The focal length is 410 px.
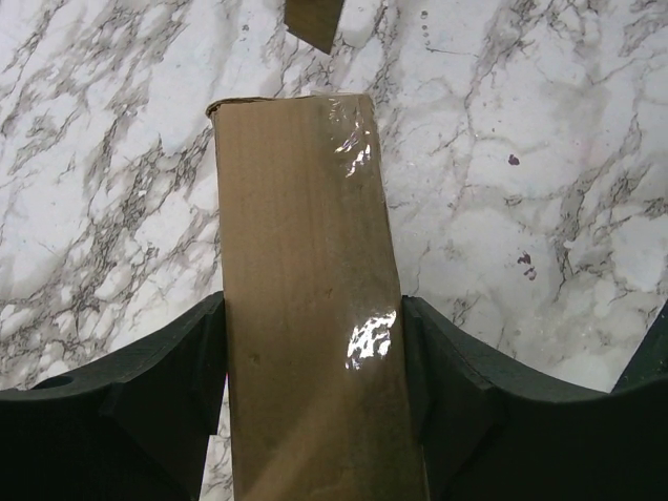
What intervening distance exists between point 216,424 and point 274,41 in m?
0.360

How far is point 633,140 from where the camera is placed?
0.309 m

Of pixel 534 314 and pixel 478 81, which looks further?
pixel 478 81

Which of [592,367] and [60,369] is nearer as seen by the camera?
[592,367]

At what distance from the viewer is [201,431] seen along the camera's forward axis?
111 millimetres

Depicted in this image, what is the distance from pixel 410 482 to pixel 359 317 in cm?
5.4

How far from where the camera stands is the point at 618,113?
0.315 metres

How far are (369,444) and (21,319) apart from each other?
0.378m

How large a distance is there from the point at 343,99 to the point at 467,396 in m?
0.116

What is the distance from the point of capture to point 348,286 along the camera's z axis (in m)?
0.139

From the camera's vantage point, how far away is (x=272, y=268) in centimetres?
14.0

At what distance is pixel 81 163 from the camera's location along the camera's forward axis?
394 mm

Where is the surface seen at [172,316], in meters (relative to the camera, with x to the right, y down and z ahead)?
(-0.135, 0.055, 0.343)

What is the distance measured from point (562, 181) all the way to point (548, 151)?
0.026m

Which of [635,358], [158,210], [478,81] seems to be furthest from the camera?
[158,210]

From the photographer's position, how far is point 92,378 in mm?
75

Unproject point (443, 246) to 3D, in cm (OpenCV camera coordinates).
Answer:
(8.5, -0.3, 31.7)

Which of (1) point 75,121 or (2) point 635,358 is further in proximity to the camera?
(1) point 75,121

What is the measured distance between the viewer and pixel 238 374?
0.434 ft

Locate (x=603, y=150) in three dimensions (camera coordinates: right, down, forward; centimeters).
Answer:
(20.6, -7.6, 31.1)

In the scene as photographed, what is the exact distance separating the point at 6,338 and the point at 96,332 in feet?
0.297

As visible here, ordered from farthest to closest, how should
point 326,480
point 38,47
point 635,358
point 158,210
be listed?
point 38,47 → point 158,210 → point 635,358 → point 326,480

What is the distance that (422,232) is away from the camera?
32.2 centimetres
